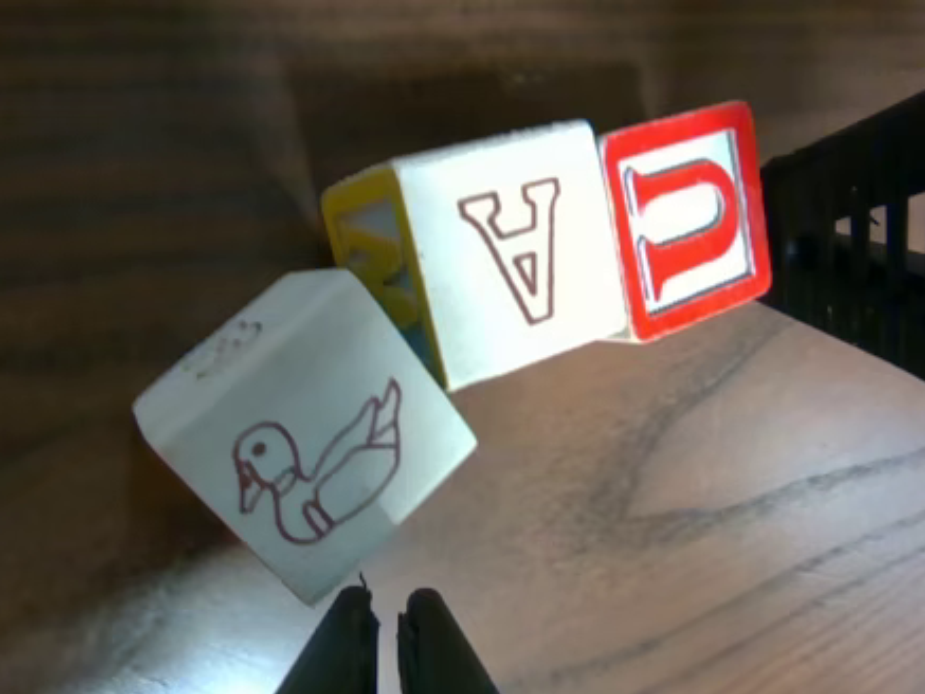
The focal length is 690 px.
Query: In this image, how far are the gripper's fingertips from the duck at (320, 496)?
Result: About 2.7 cm.
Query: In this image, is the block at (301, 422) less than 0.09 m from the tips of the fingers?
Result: Yes.
